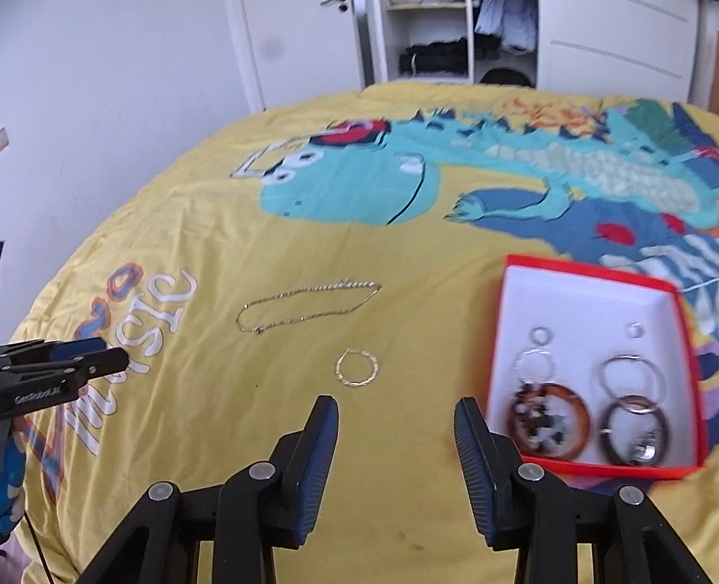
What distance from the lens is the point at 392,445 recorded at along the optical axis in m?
0.259

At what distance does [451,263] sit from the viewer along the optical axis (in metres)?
0.387

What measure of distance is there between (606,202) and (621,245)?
0.110m

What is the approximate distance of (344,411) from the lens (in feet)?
0.954

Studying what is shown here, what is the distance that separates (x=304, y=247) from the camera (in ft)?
1.503

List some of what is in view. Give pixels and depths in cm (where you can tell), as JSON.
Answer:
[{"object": "white door", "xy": [286, 17]}, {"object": "chain necklace", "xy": [306, 305]}, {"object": "small hoop ring", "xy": [357, 368]}, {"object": "bedspread", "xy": [388, 524], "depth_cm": 21.3}, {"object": "open wardrobe", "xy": [443, 6]}]

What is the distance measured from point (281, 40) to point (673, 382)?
2.401 metres

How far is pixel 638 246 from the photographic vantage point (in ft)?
1.184

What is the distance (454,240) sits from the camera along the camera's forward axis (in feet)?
1.364

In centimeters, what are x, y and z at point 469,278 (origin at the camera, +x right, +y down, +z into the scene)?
(11.9, -1.6, 36.6)

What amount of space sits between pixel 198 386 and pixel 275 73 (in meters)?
2.285

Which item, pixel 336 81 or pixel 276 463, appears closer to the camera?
pixel 276 463

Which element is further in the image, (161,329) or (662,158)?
(662,158)

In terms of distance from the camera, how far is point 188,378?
34.3 cm

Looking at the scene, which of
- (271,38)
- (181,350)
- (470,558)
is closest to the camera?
(470,558)

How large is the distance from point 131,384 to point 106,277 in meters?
0.315

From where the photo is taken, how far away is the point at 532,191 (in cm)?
47.4

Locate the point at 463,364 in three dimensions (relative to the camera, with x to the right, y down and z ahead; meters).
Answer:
(0.093, 0.065, 0.298)
